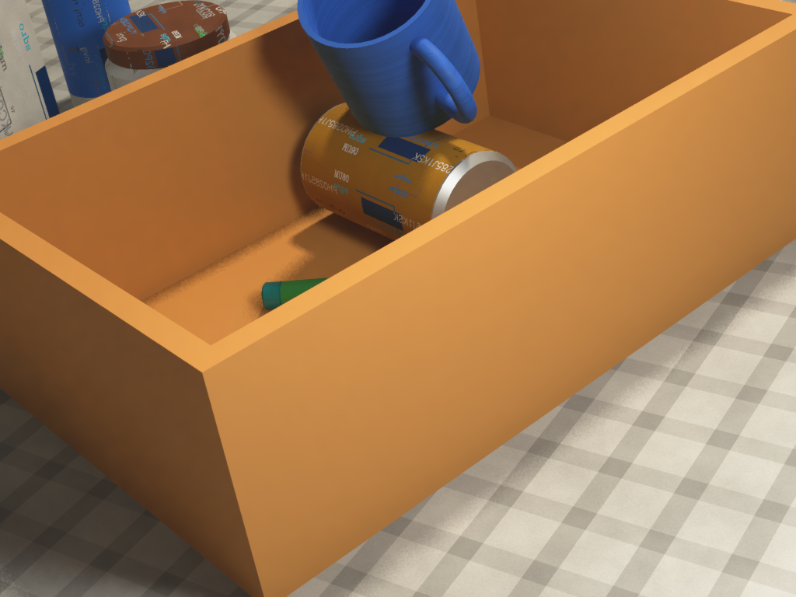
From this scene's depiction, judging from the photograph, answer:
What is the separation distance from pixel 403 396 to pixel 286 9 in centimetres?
64.5

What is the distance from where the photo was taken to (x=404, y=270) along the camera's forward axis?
54.4 centimetres

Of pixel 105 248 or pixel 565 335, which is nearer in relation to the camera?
pixel 565 335

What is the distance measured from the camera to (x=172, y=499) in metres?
0.58

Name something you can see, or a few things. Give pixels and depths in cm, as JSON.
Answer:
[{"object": "mug", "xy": [396, 61], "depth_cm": 69.5}]

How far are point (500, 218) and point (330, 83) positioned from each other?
10.59 inches

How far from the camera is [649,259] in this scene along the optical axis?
2.133ft

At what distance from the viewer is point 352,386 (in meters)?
0.55

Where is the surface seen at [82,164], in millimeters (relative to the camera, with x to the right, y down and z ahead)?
(-165, -70, 718)

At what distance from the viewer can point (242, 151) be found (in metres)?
0.78

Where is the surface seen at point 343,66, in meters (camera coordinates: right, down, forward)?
(-0.028, -0.119, 0.703)

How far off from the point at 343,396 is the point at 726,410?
0.612 feet

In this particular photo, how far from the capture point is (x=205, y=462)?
0.53 m

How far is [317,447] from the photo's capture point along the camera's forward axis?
1.786ft

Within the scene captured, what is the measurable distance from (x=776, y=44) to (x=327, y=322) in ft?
0.92

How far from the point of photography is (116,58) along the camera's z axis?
863mm

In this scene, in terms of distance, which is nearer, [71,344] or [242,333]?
[242,333]

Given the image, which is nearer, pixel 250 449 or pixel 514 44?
pixel 250 449
